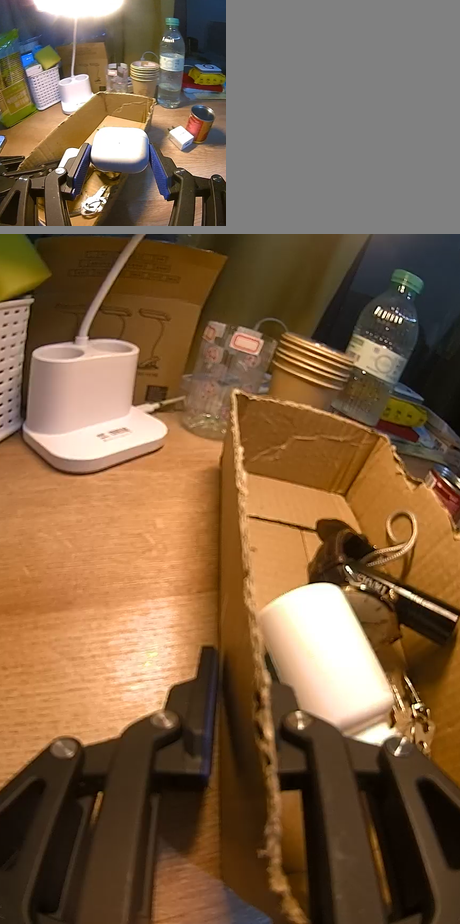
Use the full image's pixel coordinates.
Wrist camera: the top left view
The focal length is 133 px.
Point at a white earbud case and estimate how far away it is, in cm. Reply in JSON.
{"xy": [119, 142], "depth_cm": 11.0}
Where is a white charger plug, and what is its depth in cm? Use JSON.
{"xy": [181, 137], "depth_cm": 23.0}
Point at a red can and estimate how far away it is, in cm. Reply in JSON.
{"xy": [201, 124], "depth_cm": 21.2}
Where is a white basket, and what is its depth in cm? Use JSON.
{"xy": [44, 86], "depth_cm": 33.6}
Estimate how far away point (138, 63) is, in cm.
33.7
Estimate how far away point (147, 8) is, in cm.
34.5
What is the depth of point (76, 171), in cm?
7.7
